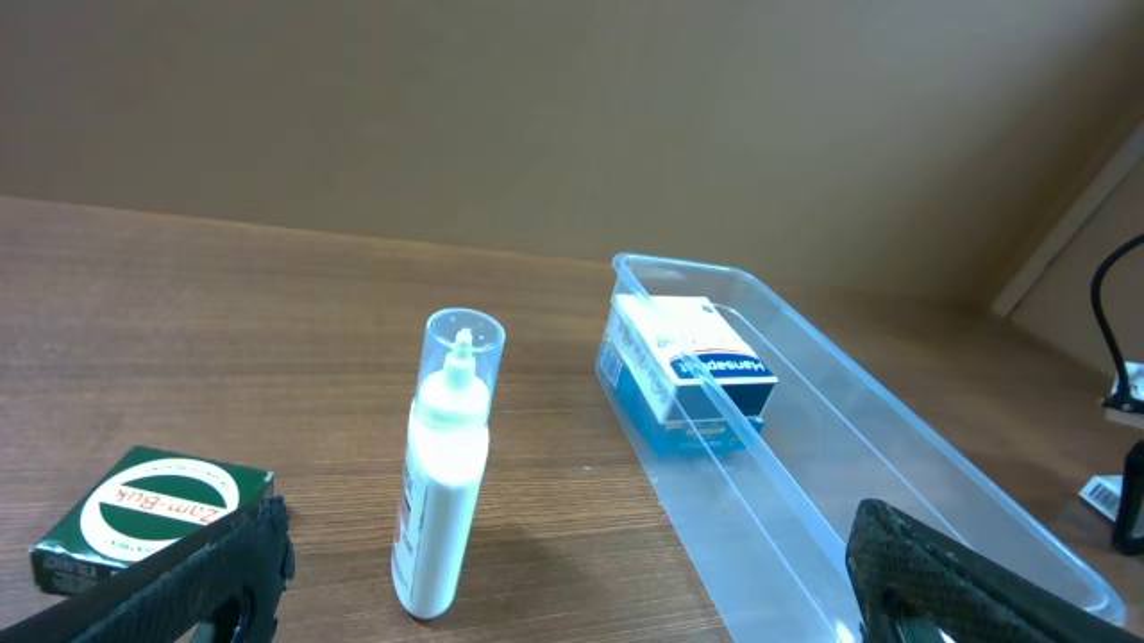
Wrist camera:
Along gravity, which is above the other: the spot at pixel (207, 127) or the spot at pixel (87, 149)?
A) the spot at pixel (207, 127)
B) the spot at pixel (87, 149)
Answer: A)
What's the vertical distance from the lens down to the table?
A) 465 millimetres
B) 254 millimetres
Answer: B)
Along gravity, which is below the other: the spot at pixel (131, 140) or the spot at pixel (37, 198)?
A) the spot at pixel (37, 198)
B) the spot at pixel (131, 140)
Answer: A)
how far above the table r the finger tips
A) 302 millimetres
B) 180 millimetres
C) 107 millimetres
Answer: B)
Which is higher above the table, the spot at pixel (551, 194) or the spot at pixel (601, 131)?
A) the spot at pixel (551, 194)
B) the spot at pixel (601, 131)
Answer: B)
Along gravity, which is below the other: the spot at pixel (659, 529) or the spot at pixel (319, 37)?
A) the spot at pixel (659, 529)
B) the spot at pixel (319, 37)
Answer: A)
